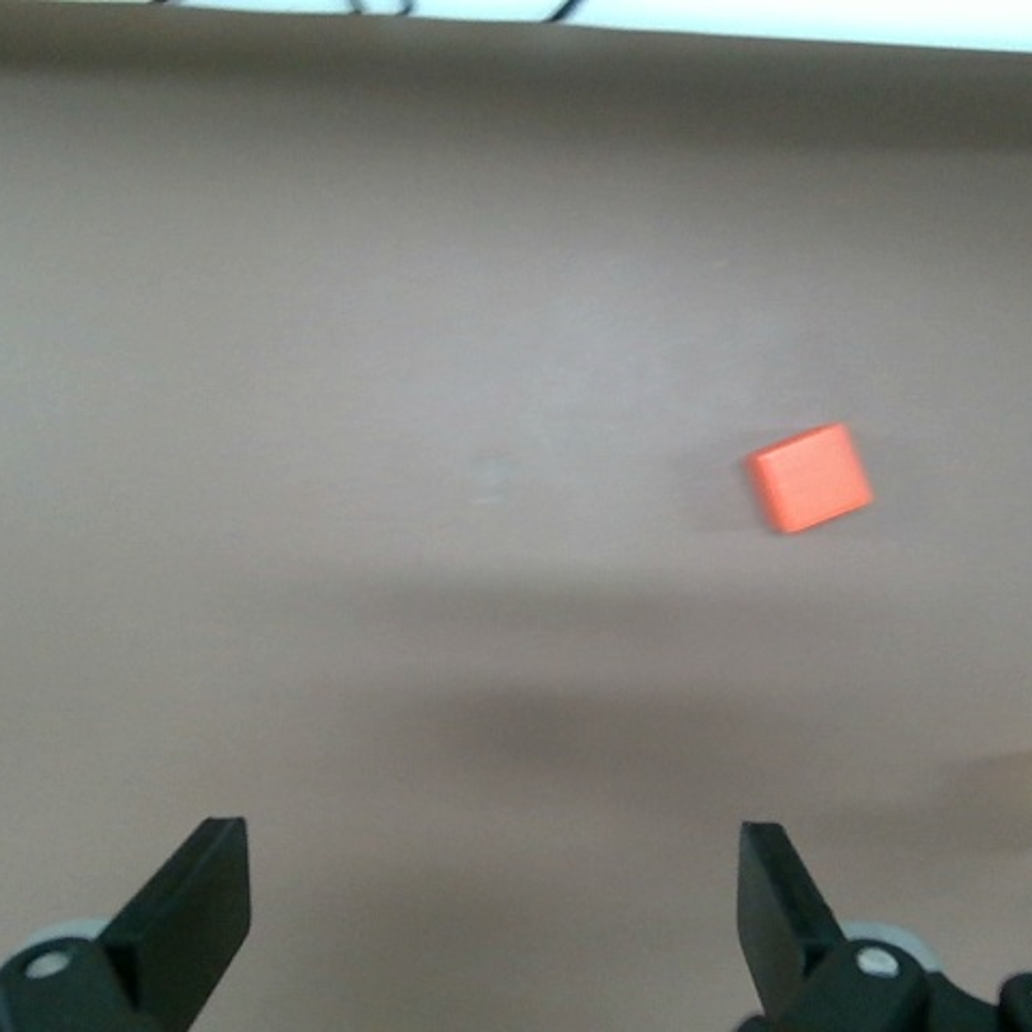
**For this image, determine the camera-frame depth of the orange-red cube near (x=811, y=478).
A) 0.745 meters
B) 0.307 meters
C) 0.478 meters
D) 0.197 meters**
C

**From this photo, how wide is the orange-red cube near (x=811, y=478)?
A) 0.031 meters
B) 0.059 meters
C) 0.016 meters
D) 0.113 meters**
B

